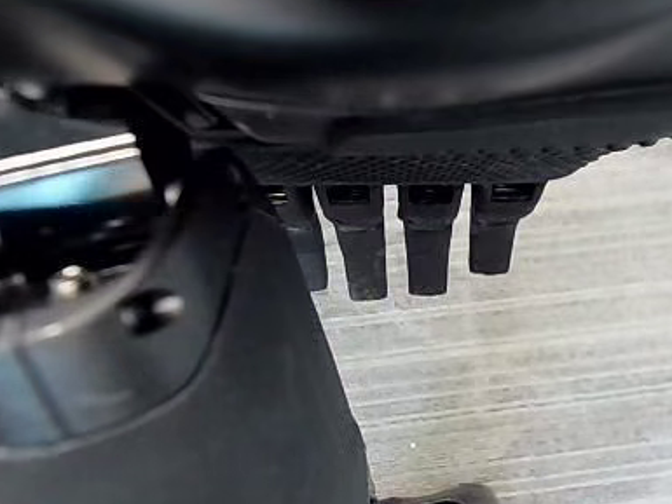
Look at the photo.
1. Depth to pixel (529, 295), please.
About 56.1cm.
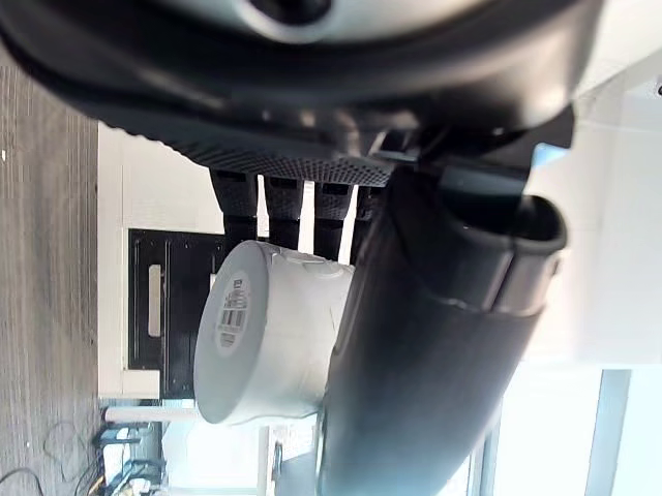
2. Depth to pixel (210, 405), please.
About 10.8cm.
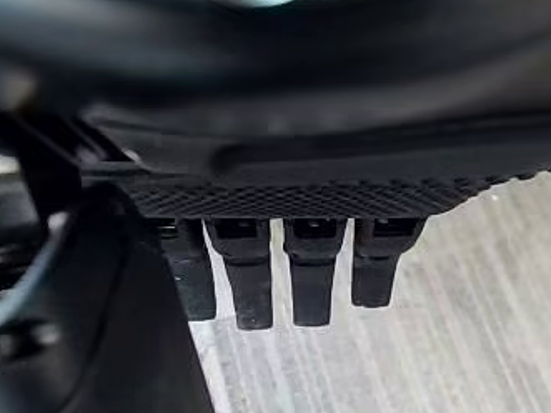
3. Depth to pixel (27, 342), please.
About 5.0cm.
